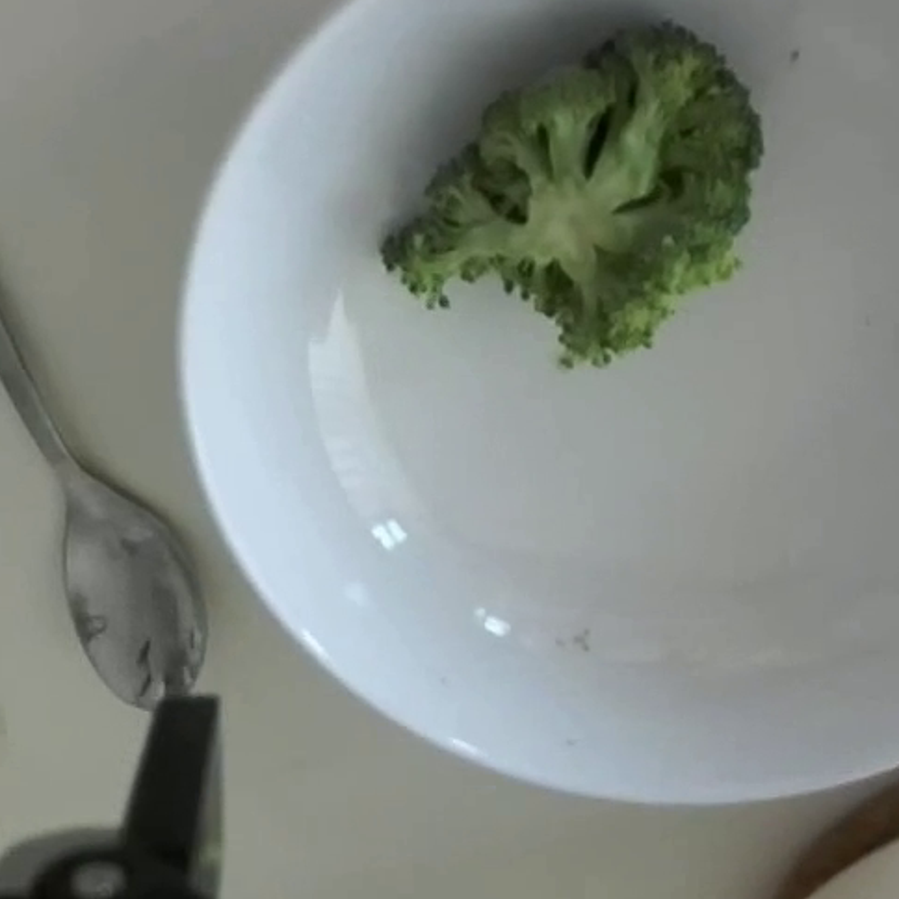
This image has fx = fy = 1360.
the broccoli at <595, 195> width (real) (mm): 54
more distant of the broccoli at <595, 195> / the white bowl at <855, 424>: white bowl
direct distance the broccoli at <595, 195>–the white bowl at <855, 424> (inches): 3
